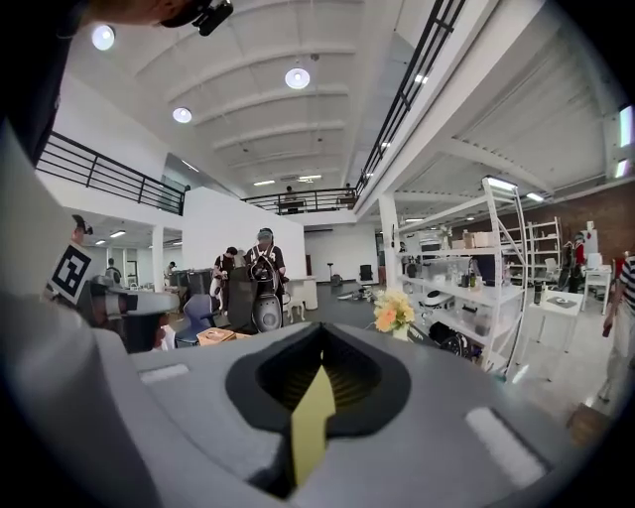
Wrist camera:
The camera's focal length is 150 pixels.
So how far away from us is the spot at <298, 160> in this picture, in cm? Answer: Around 675.7cm
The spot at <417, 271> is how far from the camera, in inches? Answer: Around 84.1in
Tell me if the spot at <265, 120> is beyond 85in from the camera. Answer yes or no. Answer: Yes
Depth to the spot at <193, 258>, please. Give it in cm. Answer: Around 363.9cm
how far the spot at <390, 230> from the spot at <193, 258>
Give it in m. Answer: Around 5.187m
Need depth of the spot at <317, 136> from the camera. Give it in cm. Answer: Around 533.4cm
